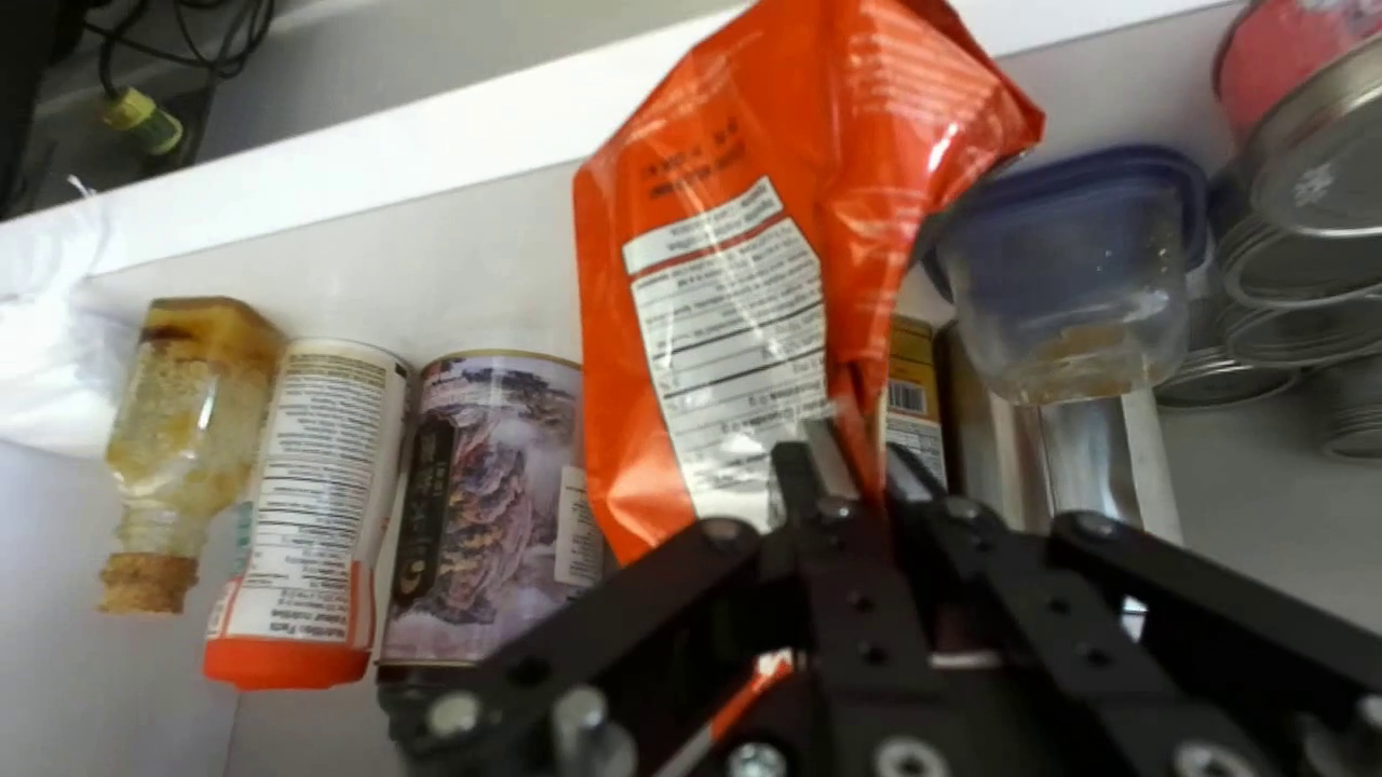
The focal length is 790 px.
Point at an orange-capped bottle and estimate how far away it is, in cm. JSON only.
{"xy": [314, 508], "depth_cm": 32.6}
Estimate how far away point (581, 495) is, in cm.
35.3
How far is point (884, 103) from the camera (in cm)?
13.8
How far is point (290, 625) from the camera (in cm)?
30.7
